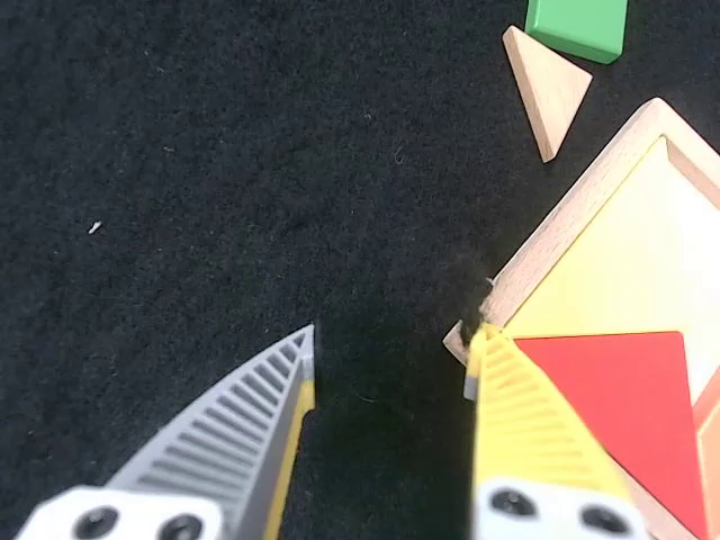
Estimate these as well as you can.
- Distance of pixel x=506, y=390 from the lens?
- Its depth is about 11.0 cm.
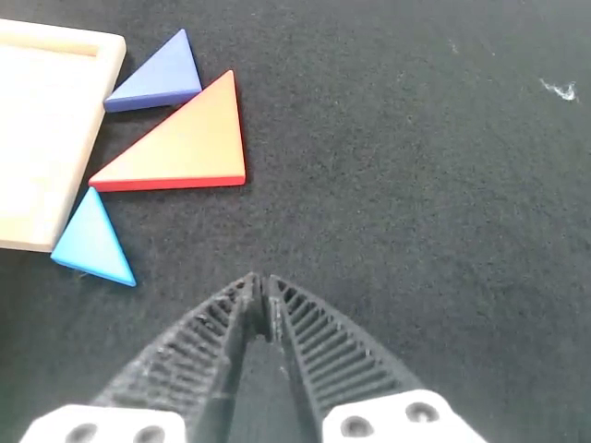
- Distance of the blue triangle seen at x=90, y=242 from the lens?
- Its depth is about 16.8 cm.
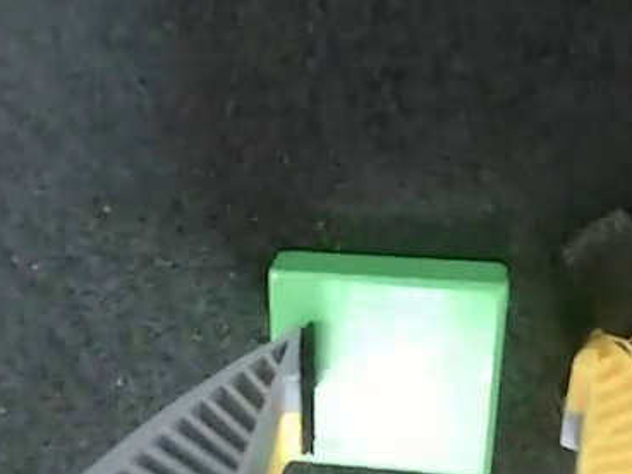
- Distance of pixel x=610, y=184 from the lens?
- Its depth is about 10.8 cm.
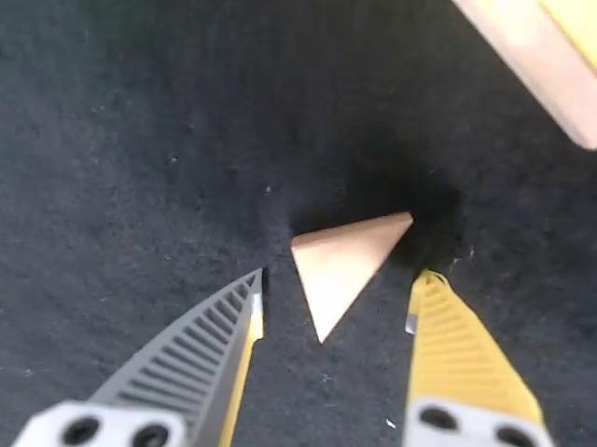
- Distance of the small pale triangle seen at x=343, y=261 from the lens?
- Its depth is about 12.1 cm.
